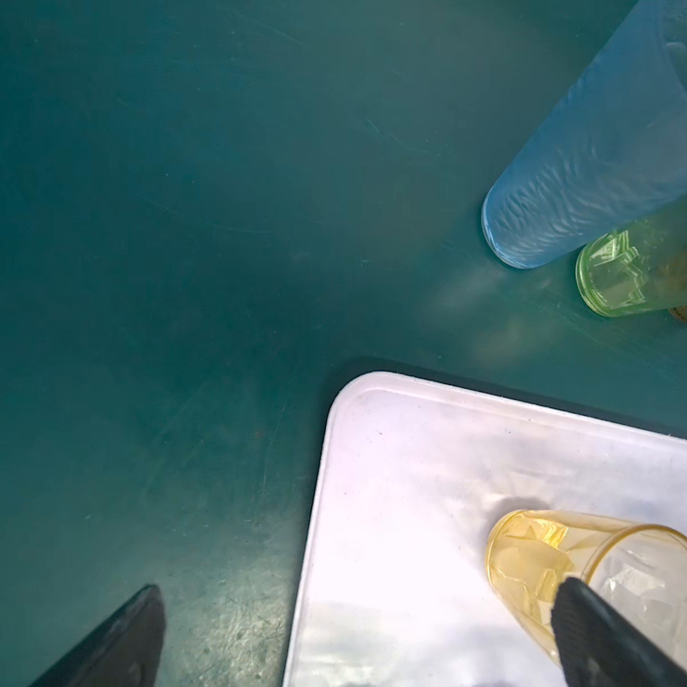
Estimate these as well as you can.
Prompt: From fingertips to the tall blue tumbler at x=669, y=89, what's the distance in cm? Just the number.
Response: 20.0

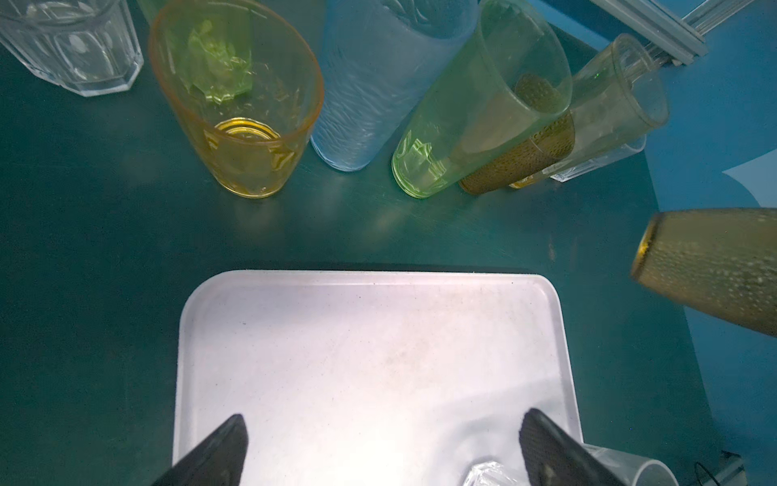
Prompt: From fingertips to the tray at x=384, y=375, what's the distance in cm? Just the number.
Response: 14.5

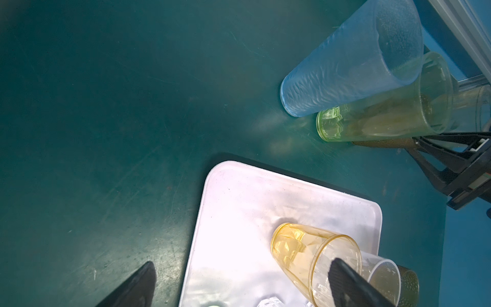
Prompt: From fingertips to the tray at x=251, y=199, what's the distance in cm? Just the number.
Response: 15.2

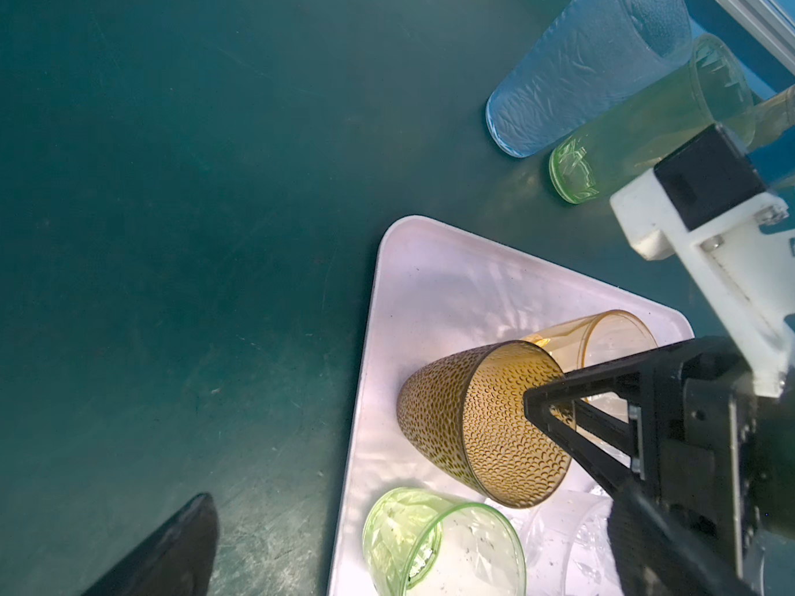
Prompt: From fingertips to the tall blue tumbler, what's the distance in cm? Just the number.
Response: 27.8

